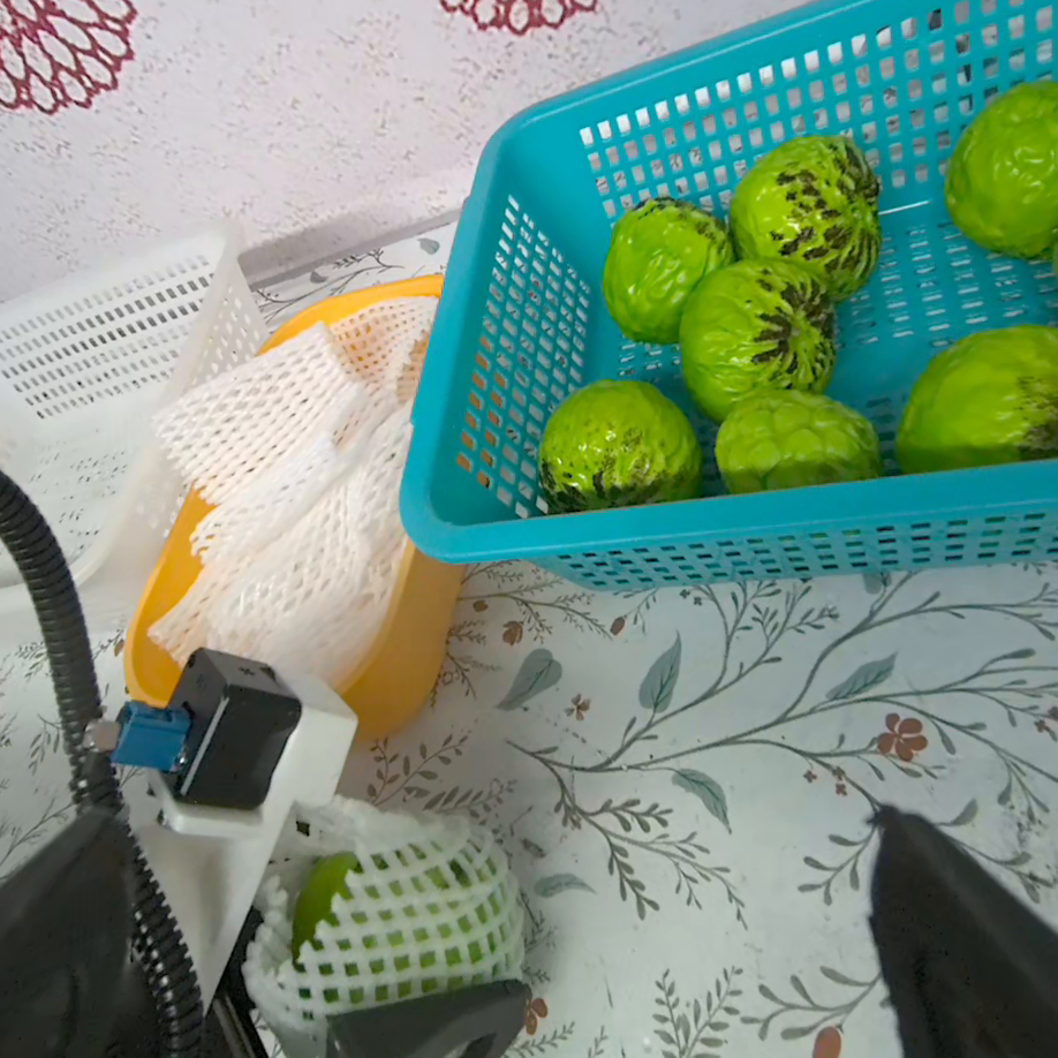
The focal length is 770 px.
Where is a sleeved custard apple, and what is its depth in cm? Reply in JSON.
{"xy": [401, 912], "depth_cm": 22.6}
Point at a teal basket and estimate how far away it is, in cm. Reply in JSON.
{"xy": [841, 522], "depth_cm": 22.4}
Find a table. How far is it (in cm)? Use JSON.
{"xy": [962, 703], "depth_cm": 28.0}
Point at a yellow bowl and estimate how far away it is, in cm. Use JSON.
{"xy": [410, 634], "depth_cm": 34.0}
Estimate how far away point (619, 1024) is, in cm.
26.8
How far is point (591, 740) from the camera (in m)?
0.328
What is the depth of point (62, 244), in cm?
71.9
